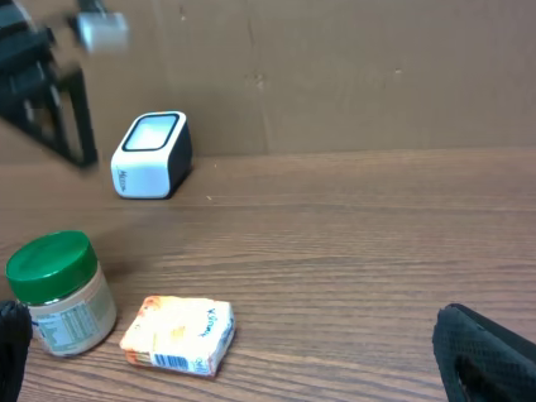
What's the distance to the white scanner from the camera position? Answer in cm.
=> Roughly 56.2 centimeters.
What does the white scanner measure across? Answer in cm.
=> 11.3 centimeters wide.
